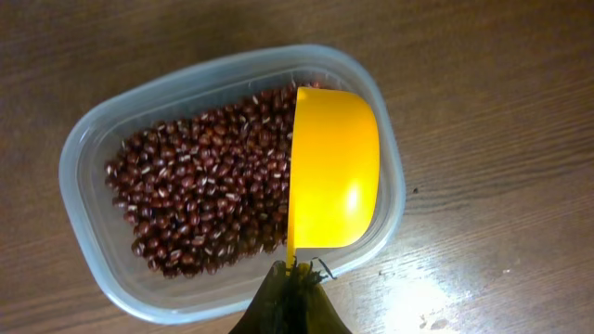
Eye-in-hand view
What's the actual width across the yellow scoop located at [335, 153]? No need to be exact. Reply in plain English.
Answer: The real width of the yellow scoop located at [335, 153] is roughly 3 centimetres.
